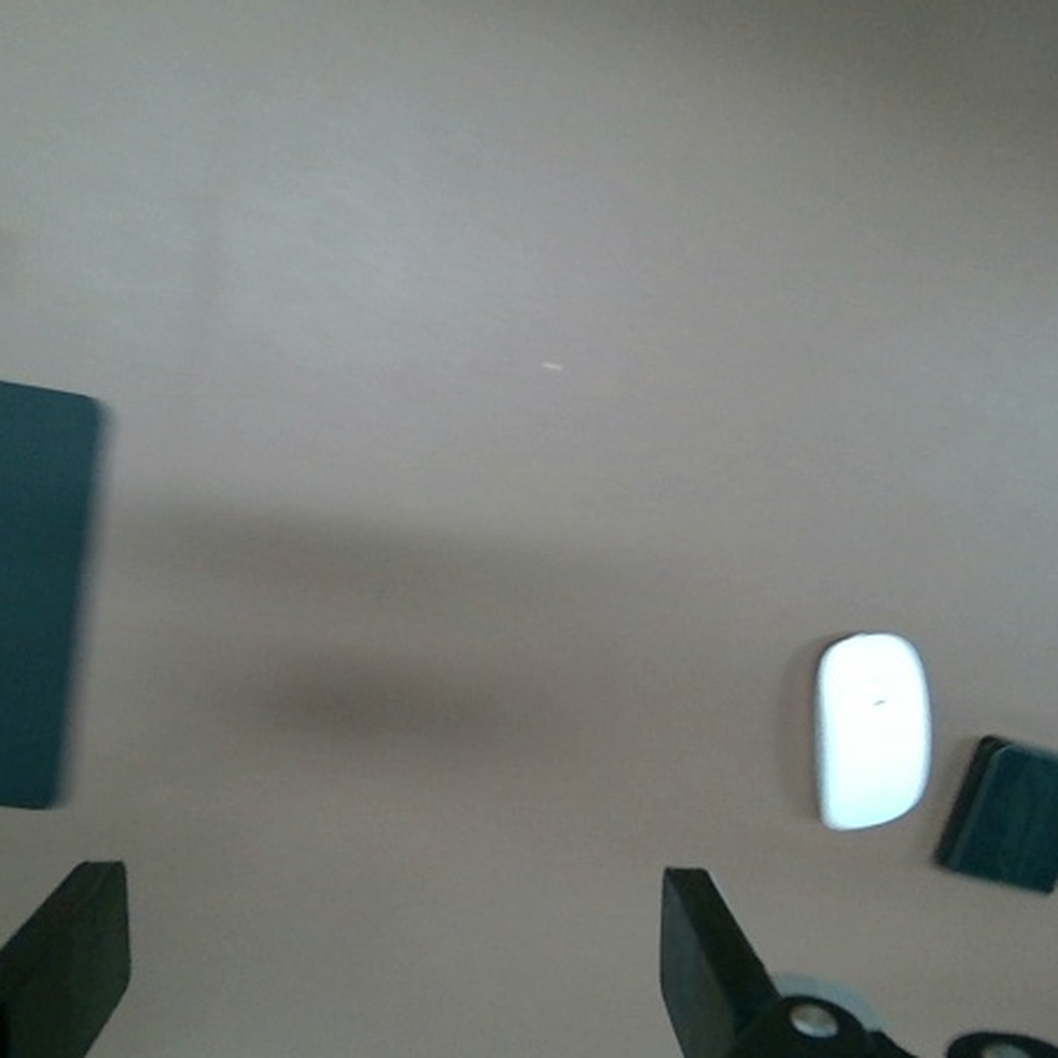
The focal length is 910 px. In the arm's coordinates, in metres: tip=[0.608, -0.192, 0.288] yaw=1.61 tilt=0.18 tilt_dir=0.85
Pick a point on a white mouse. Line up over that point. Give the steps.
White mouse: at (869, 685)
Going straight down, the gripper lands at: (356, 550)
Offset right in the image: about 0.265 m
Offset up in the image: about -0.081 m
Image right, in the arm's axes = (cos(yaw), sin(yaw)) = (cos(1.61), sin(1.61)) = (-0.039, 0.999)
Image up, in the arm's axes = (-sin(yaw), cos(yaw)) = (-0.999, -0.039)
Move = offset right * image right + offset up * image up = 0.265 * (-0.039, 0.999) + (-0.081) * (-0.999, -0.039) = (0.071, 0.268) m
New position = tip + move = (0.608, -0.192) + (0.071, 0.268) = (0.679, 0.076) m
Length of the move = sqrt(0.071^2 + 0.268^2) = 0.277 m
Lined up before the move (within 0.02 m)? 0.277 >= 0.02, so no
